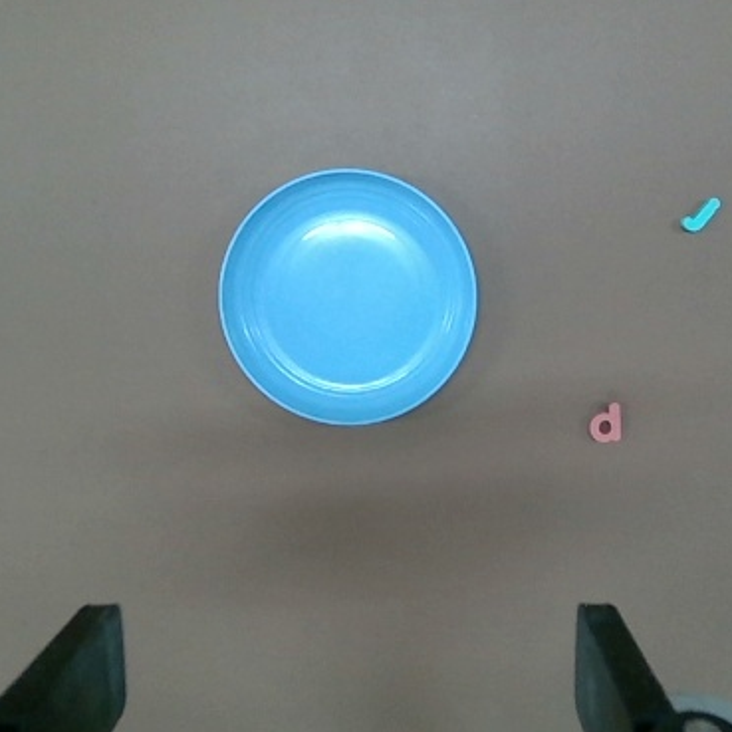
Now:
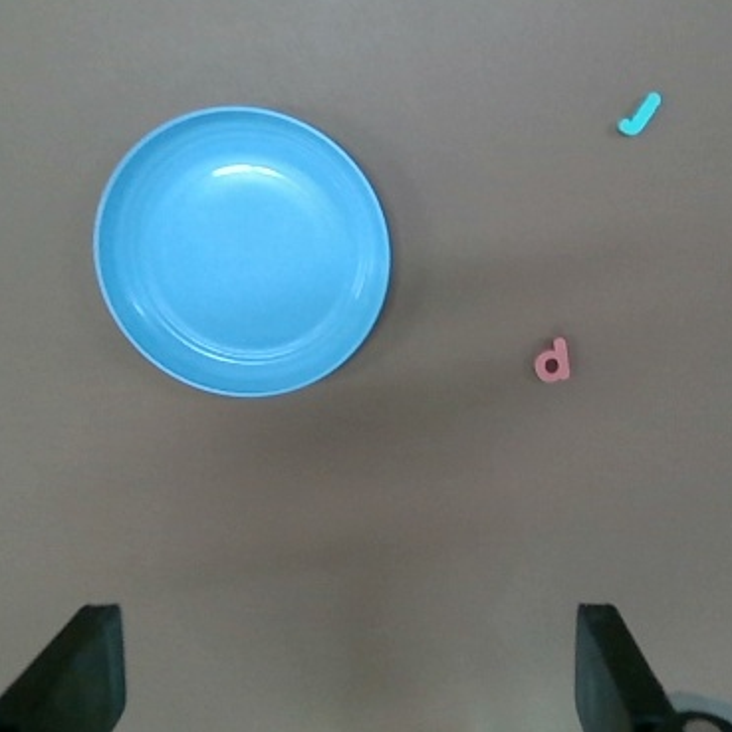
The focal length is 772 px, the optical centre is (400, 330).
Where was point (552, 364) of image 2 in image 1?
[605, 425]
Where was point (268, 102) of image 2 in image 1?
[386, 170]
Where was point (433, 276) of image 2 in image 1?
[508, 336]
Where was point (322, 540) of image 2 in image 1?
[378, 570]
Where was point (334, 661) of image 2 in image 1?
[372, 692]
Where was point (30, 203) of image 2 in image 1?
[167, 233]
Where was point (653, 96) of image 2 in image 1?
[714, 200]
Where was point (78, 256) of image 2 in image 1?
[200, 284]
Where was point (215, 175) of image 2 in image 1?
[331, 227]
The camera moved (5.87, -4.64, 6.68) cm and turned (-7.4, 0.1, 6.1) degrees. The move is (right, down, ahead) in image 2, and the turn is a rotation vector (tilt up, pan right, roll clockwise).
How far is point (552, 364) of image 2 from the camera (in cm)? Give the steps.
Match in image 1: (605, 425)
Lens distortion: small
Corrected for the turn = (605, 425) rotated by (7.4, -0.1, -6.1) degrees = (606, 303)
Parallax in y = 303 - 364 = -61 px
Pixels from centre = 303 - 330 = -27 px
Depth = (focal length * move down - pixels from centre * move ahead) / parallax = (772 * (-4.64) - (-27) * 6.68) / (-61) = (-3582.08 - (-180.36)) / (-61) = -3401.72 / (-61) = 55.8 cm
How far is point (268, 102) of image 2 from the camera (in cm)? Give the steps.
Match in image 1: (386, 170)
Lens distortion: small
Corrected for the turn = (386, 170) rotated by (7.4, -0.1, -6.1) degrees = (361, 65)
Parallax in x = 361 - 268 = 93 px
Pixels from centre = 361 - 400 = -39 px
Depth = (focal length * move right - pixels from centre * move ahead) / parallax = (772 * 5.87 - (-39) * 6.68) / 93 = (4531.64 - (-260.52)) / 93 = 4792.16 / 93 = 51.5 cm
